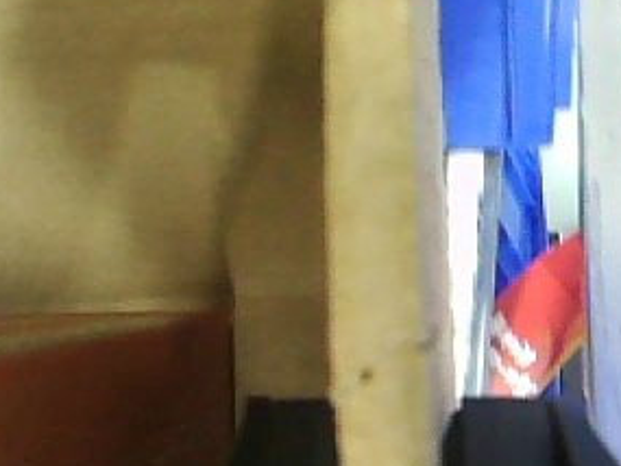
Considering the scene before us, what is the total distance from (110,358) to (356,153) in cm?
12.6

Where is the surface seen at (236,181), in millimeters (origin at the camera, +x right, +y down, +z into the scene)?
(-18, -13, 268)

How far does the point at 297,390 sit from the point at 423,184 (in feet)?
0.581

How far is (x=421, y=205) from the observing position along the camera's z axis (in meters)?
0.091

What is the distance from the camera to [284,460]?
0.097 metres

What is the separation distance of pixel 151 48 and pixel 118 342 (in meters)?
0.089

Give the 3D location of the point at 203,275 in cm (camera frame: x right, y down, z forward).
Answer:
(-2.6, 1.0, 26.7)

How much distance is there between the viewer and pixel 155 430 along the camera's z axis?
0.769 feet

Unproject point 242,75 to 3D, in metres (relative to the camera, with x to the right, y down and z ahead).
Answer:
(-0.017, -0.039, 0.268)

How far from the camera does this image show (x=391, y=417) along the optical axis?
91 mm

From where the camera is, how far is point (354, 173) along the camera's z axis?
0.092 metres

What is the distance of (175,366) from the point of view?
0.237 m

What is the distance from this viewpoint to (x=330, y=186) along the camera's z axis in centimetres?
9.2

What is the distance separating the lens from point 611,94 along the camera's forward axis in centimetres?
66.2

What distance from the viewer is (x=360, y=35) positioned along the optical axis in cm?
9.4

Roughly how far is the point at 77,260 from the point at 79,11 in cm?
6.2

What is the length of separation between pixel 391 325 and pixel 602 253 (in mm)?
509

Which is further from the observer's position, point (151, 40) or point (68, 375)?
point (151, 40)
